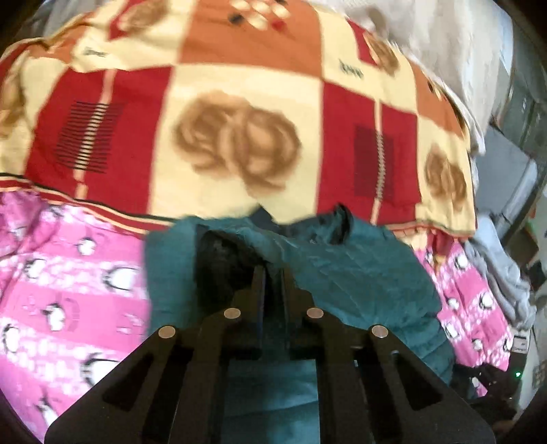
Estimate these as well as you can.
* **depth reading for the spot at pixel x=302, y=84 (cm):** 31.1
* **measured distance the spot at pixel x=302, y=84 to the spot at pixel x=296, y=96 (cm):** 3.0
* **Euclidean distance the spot at pixel x=252, y=206 to the spot at pixel x=205, y=176 (cm):** 8.6
* **the spot at pixel x=296, y=96 camera depth (cm):** 31.3
